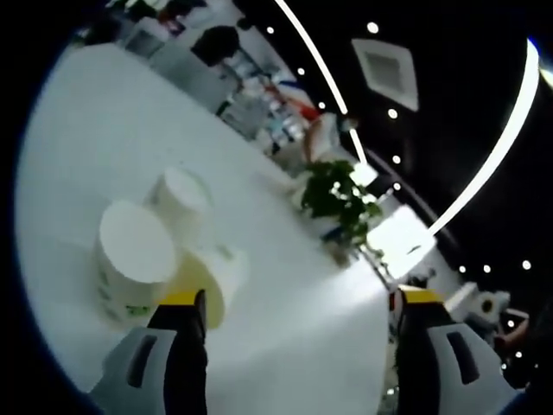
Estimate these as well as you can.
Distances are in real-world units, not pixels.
The estimated distance from the spot at <327, 263> to the spot at <448, 234> is 457 centimeters.
Comparing the spot at <176, 186> with the spot at <448, 234>, the object at greater depth is the spot at <448, 234>.
Of the pair the spot at <185, 92> and the spot at <289, 65>, the one farther out is the spot at <289, 65>.
From the lens, the spot at <327, 263> is about 63 centimeters away.
Of the spot at <193, 254> and the spot at <237, 100>, the shallower in depth is the spot at <193, 254>.
